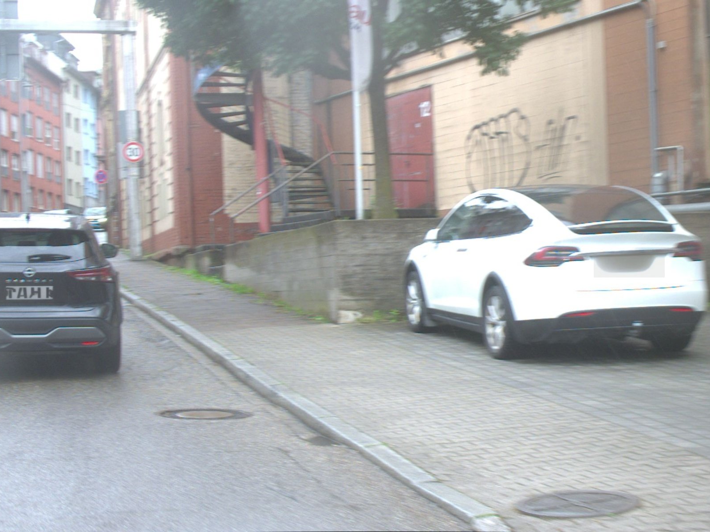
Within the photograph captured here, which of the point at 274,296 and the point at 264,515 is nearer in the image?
the point at 264,515

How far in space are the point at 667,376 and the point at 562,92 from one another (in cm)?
1357

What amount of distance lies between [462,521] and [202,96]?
29.0m

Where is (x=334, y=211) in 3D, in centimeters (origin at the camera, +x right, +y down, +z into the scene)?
(-49, -131, 3663)

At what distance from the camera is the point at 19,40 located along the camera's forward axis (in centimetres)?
4331

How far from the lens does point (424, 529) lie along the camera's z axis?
8.25 meters

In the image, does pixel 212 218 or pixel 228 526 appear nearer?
pixel 228 526

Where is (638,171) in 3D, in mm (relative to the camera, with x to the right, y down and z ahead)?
(4675, -1553, 25007)

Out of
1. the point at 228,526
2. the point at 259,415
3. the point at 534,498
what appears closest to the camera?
the point at 228,526

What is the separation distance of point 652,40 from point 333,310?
8060 mm

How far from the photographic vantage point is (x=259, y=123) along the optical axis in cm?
3669

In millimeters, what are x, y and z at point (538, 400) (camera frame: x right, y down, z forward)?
(1531, 1111, 12657)

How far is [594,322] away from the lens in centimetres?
1387

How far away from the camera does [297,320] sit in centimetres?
2141

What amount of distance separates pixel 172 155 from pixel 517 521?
34350 millimetres

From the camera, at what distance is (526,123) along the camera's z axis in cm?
2832

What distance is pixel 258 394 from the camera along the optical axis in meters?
14.5

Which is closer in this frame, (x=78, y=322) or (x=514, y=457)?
(x=514, y=457)

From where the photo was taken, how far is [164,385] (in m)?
15.2

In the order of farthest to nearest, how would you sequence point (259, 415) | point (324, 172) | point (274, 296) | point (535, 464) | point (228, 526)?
point (324, 172) > point (274, 296) > point (259, 415) > point (535, 464) > point (228, 526)

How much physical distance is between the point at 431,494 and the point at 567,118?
1866 cm

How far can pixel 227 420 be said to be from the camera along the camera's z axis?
12.8m

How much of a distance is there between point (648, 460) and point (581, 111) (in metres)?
17.3
